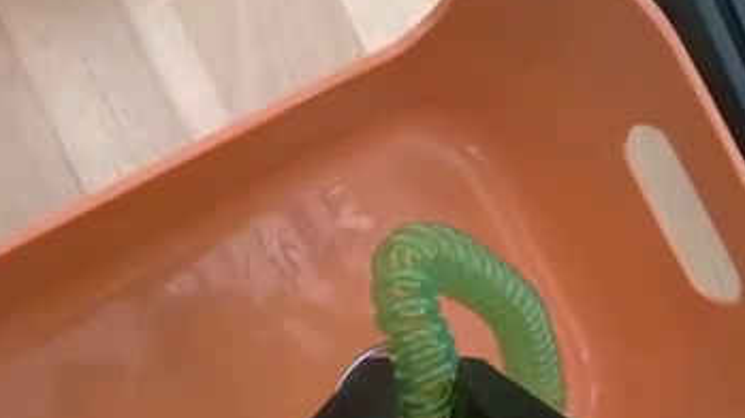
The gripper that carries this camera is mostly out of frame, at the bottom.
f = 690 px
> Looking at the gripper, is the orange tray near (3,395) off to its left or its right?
left
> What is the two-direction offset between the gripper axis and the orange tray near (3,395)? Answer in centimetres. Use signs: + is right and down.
[-10.5, 3.6]
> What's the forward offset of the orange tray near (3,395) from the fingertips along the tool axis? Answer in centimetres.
6.8
